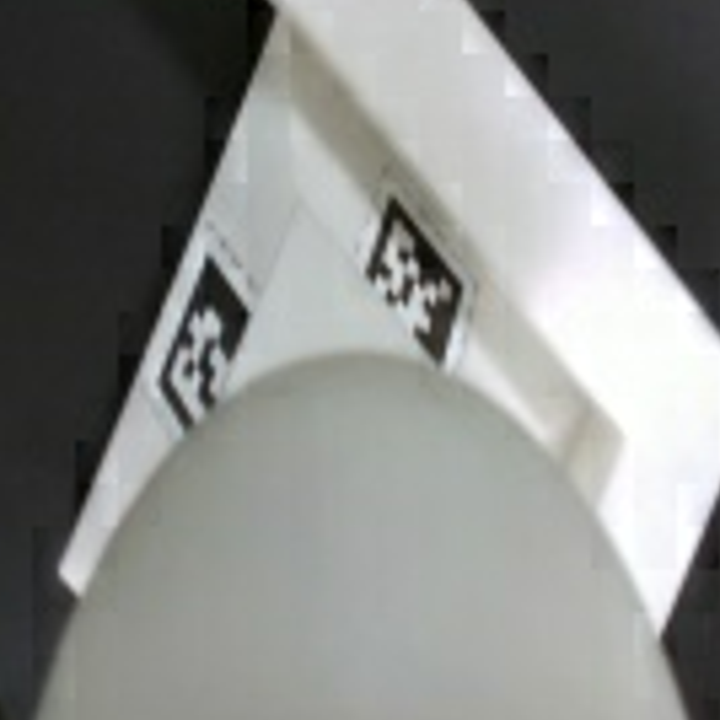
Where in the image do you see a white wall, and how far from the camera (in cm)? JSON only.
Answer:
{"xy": [405, 13], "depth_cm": 16.3}

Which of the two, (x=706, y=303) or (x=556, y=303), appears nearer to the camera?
(x=556, y=303)

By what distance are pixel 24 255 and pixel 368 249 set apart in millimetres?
78

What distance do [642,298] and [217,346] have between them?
88 millimetres

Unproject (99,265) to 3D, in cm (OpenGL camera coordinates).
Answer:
(-5.9, 1.2, -19.1)

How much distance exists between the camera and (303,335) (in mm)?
133

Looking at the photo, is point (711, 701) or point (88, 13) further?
point (711, 701)

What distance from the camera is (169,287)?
7.59 inches

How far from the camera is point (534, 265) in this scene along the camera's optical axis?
171 mm

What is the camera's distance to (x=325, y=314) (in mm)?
133

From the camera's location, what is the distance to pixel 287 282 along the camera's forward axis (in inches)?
5.21

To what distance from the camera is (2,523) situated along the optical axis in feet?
0.64

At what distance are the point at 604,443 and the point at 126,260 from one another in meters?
0.11

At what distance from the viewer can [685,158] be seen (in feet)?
0.66

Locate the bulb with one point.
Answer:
(378,668)

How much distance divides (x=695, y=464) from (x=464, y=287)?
0.05 meters

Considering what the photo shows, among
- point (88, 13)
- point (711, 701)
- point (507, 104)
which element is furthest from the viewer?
point (711, 701)

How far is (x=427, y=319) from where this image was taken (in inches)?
7.21

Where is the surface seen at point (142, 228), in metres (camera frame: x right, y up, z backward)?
(-0.049, 0.017, -0.192)
